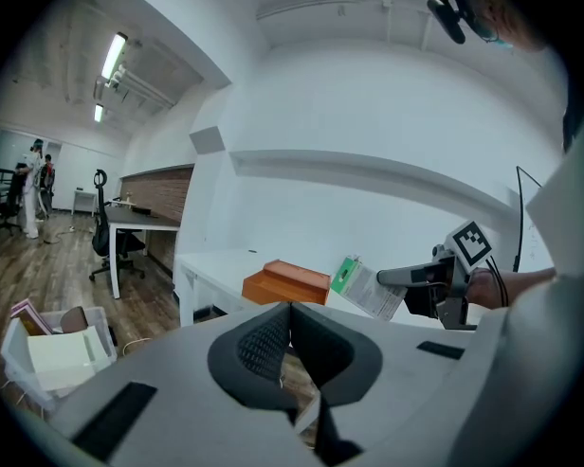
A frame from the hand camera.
Query: is the camera less than 65 millimetres away from point [255, 311]
Return a boolean.
Result: false
Query: How far is point [295, 131] from where the picture was taken (mm)?
Result: 760
Query: What's the camera depth reading for point [219, 223] (mm)?
Result: 958
Query: Which one is deeper in the image, point [388, 302] or point [327, 332]?
Result: point [388, 302]
Query: What is the Euclidean distance between point [255, 311] and point [295, 131] (mm)?
Result: 953
Query: What's the range from the camera to point [345, 138] (mm)?
Result: 670
Query: Report the point-to-point distance between point [219, 223] and point [327, 332]. Use mm.
Result: 1050
